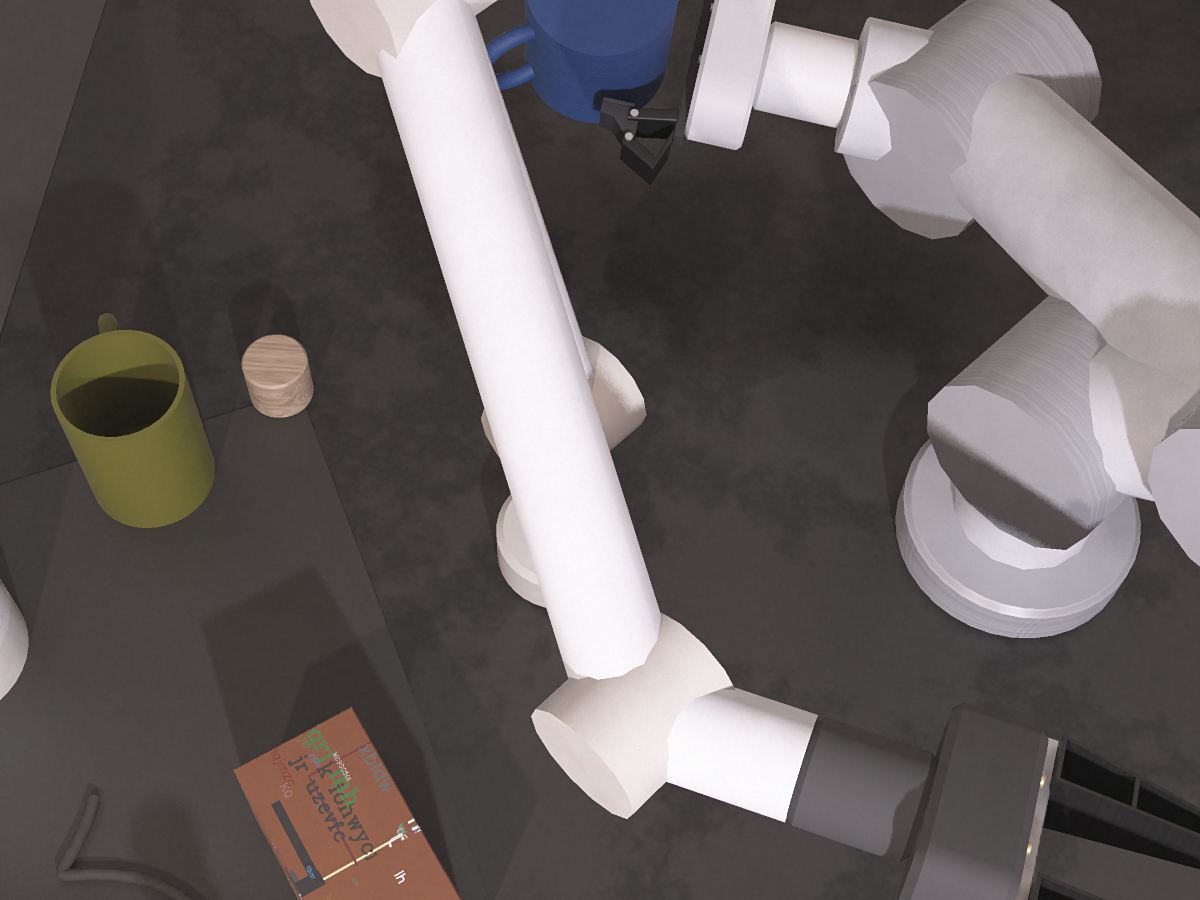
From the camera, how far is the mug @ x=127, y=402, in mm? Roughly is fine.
1019 millimetres
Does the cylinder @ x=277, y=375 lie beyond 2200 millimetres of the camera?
No
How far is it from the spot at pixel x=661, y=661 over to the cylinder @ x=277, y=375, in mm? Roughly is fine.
430 millimetres
